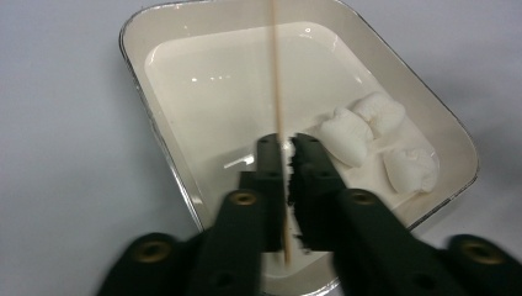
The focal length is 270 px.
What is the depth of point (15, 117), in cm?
11.0
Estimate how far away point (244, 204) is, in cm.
6.9
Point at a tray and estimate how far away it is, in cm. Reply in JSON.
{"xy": [192, 110], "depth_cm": 13.0}
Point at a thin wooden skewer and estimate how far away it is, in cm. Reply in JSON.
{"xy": [275, 86], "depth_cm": 15.2}
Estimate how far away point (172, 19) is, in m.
0.142
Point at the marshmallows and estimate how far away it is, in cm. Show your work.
Pixel: (349, 132)
Edges: (329, 118), (366, 156)
Size in pixels = sqrt((366 - 329)^2 + (156 - 118)^2) = 53 px
True size: about 2.5 cm
Distance from the camera = focal length * true size / size in pixels = 270 * 2.5 / 53 = 12.7 cm
